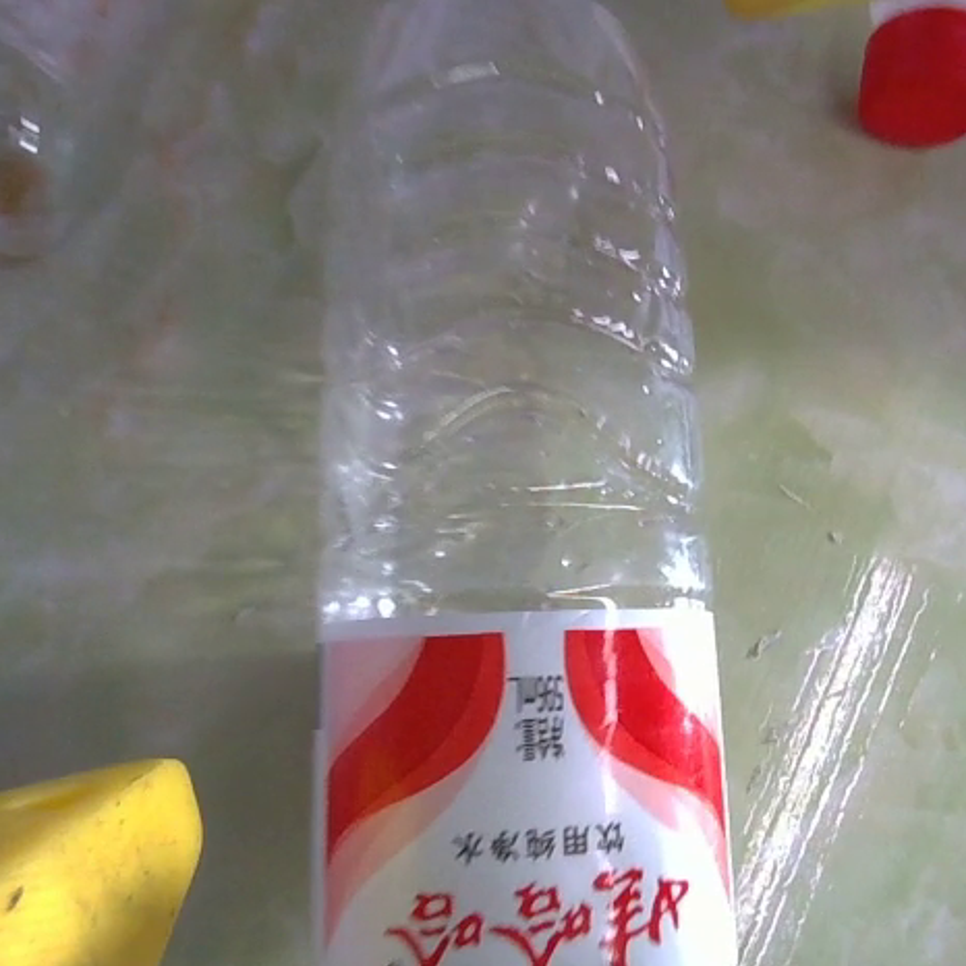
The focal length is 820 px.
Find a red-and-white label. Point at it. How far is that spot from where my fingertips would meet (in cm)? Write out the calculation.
Where the fingertips would meet: pixel (598, 751), depth ≈ 9.5 cm
Red-and-white label: pixel (521, 803), depth ≈ 9.8 cm
Forward = object depth - fingertip depth = 9.8 - 9.5 = 0.3 cm
Right of the fingertips ≈ -0.9 cm
Down from the fingertips ≈ 0.7 cm
Straight-line distance = √(forward² + right² + down²) = √(0.3² + (-0.9)² + 0.7²) = 1.2 cm
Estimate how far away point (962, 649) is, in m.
0.178
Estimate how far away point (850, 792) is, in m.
0.168
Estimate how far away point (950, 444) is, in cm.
19.0
